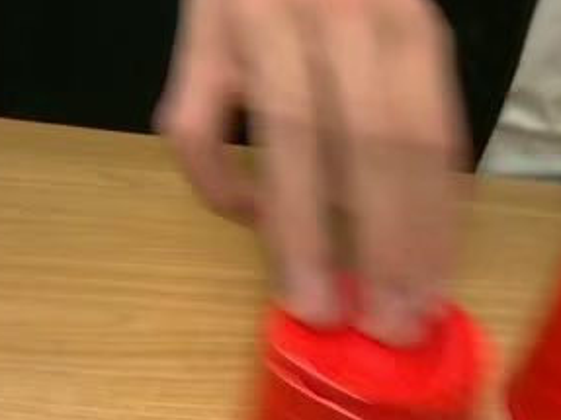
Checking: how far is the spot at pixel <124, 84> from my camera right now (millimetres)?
700 mm

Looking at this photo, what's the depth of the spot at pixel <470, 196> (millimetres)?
592 mm

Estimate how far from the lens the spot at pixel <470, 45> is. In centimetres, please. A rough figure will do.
64 cm

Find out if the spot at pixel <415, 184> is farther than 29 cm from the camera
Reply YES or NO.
NO

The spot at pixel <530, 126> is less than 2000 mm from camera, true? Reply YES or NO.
YES

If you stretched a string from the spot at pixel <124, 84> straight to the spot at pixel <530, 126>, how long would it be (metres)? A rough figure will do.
0.36 m

